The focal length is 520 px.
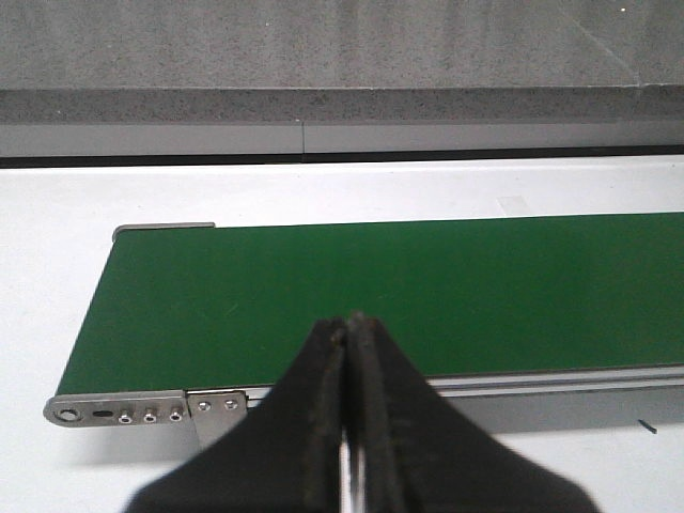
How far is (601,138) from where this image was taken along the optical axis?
0.635 meters

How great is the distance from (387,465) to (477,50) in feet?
2.119

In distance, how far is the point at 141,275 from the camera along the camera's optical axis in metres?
0.384

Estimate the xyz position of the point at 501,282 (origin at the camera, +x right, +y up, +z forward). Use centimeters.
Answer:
(11.6, -3.7, 38.5)

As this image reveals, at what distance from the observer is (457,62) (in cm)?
61.5

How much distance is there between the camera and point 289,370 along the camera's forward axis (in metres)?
0.093

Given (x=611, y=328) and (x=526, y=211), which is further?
(x=526, y=211)

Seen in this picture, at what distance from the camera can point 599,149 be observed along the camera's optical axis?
2.121ft

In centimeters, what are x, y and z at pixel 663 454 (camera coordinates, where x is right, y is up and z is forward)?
(21.8, -15.1, 35.8)

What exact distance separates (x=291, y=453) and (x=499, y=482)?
25 millimetres

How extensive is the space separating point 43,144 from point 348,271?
1.360 feet

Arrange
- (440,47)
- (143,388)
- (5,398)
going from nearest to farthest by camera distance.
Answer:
(143,388) → (5,398) → (440,47)

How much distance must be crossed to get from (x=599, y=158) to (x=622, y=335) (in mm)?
358

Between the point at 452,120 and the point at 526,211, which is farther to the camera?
the point at 452,120

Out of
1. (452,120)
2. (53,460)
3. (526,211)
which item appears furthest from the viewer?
(452,120)

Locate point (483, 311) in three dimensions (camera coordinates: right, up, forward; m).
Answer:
(0.098, -0.055, 0.364)

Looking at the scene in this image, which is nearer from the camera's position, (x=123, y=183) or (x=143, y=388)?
(x=143, y=388)

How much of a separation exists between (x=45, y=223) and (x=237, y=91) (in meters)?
0.234

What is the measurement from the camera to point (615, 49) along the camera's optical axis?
0.655 m

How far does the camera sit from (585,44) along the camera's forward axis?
2.192ft

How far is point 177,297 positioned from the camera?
1.207 ft

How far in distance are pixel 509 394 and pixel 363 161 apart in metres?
0.358

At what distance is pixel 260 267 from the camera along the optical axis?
0.393 m
